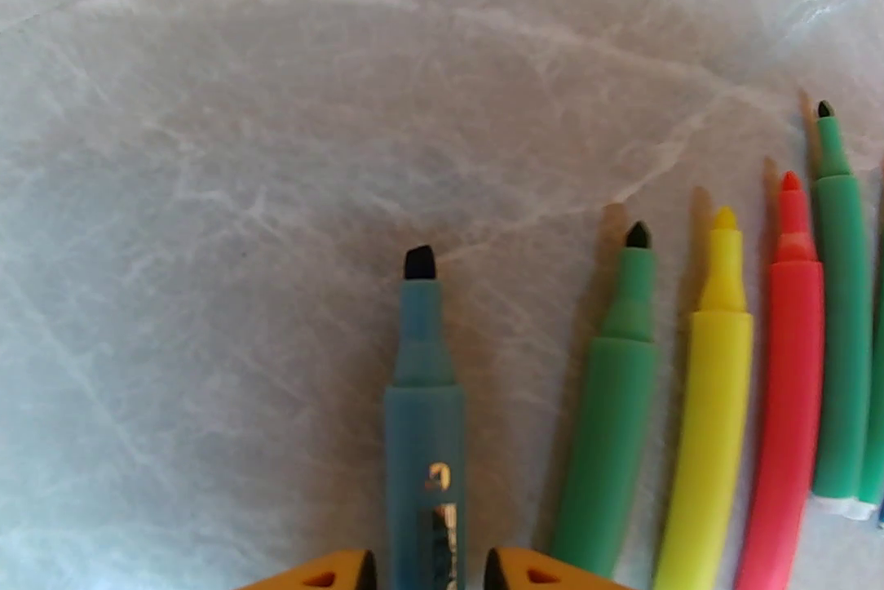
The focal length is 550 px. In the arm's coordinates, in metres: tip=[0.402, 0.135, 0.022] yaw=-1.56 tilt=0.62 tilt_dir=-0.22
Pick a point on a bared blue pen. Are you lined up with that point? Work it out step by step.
Bared blue pen: pixel (424, 388)
Spot straight below the gripper: (429, 554)
Offset right in the image ≈ -0.001 m
Offset up in the image ≈ 0.031 m
Image right, in the arm's axes = (cos(yaw), sin(yaw)) = (cos(-1.56), sin(-1.56)) = (0.011, -1.000)
Image up, in the arm's axes = (-sin(yaw), cos(yaw)) = (1.000, 0.011)
Move = offset right * image right + offset up * image up = -0.001 * (0.011, -1.000) + 0.031 * (1.000, 0.011) = (0.031, 0.001) m
New position = tip + move = (0.402, 0.135) + (0.031, 0.001) = (0.433, 0.136) m
Distance to move = sqrt(0.031^2 + 0.001^2) = 0.031 m
Lined up (within 0.02 m)? 0.031 >= 0.02, so no
